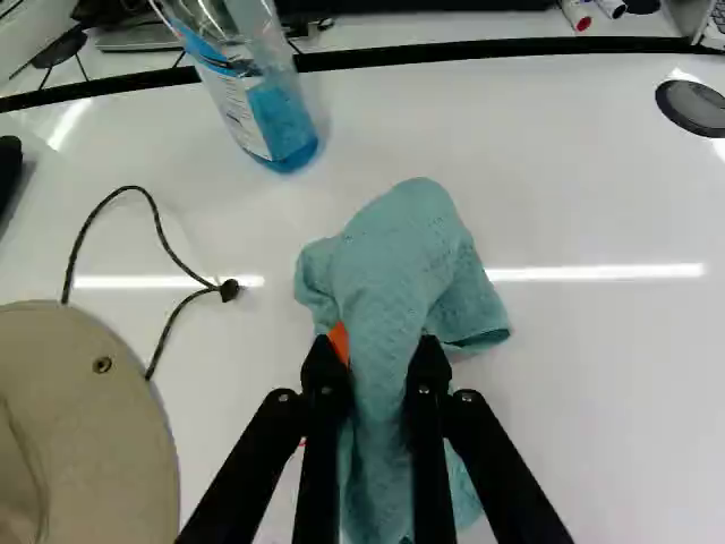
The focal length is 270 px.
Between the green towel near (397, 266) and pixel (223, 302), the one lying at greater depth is pixel (223, 302).
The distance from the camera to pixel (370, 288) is 12 centimeters.
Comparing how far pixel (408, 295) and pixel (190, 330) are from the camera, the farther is pixel (190, 330).
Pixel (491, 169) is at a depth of 26 centimeters.
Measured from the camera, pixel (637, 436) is 17 centimeters away.
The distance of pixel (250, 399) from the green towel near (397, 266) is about 15 centimeters.
